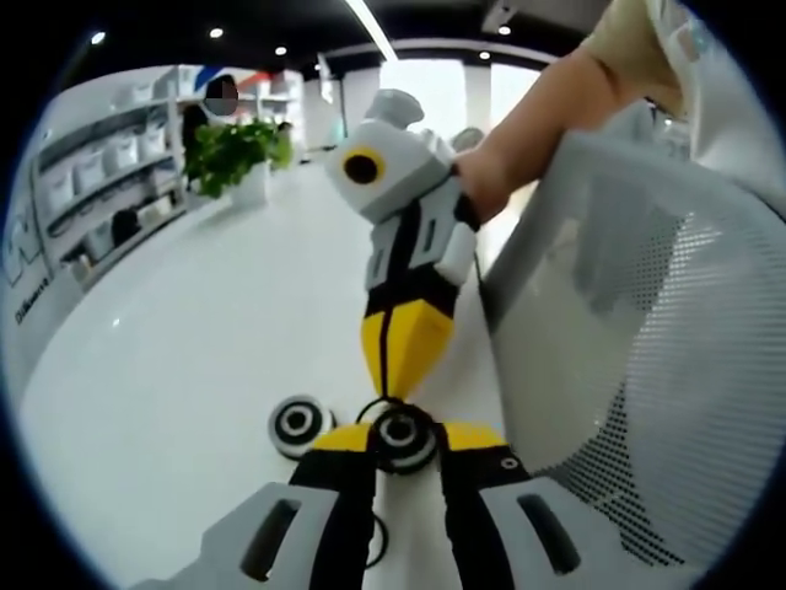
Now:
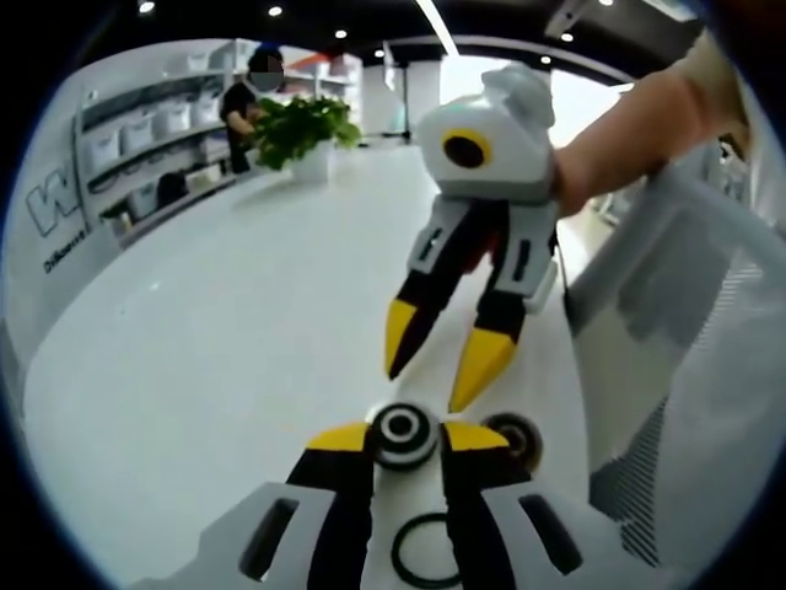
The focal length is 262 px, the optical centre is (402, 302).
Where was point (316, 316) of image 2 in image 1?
[244, 334]
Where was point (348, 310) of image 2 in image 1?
[270, 324]
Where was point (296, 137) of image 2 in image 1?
[230, 163]
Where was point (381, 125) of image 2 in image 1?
[320, 140]
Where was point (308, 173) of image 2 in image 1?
[248, 197]
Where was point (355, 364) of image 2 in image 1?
[274, 372]
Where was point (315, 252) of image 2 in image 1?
[246, 275]
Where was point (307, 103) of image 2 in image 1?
[240, 128]
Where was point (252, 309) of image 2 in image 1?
[193, 334]
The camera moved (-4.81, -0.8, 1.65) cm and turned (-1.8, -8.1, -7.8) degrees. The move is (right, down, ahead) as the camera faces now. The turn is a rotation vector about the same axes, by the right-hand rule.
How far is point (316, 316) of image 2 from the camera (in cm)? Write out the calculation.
Same point in image 1: (244, 334)
Lens distortion: too large to triangulate
Depth ≈ 23.2 cm
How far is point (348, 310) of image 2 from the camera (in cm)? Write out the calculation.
Same point in image 1: (270, 324)
Lens distortion: too large to triangulate
Depth ≈ 23.8 cm
